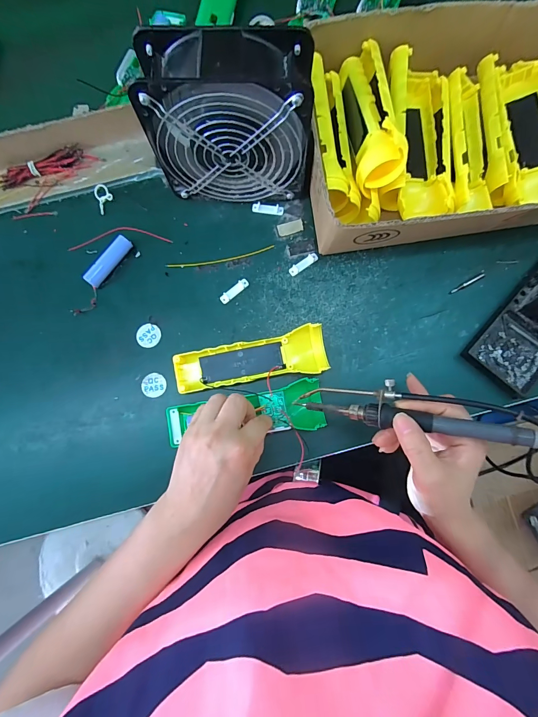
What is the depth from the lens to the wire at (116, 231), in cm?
40.0
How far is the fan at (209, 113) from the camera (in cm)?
33.0
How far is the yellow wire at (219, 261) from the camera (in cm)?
39.2
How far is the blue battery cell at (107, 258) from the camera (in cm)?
38.4
